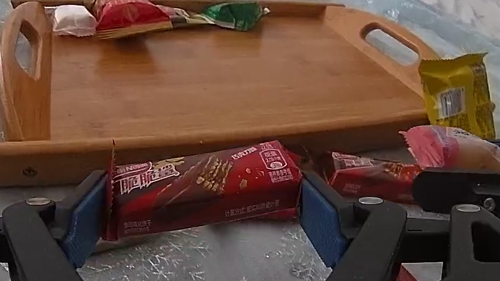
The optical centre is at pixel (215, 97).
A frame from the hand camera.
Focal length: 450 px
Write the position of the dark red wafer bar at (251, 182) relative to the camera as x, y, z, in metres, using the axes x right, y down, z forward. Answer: (0.014, 0.036, 0.147)
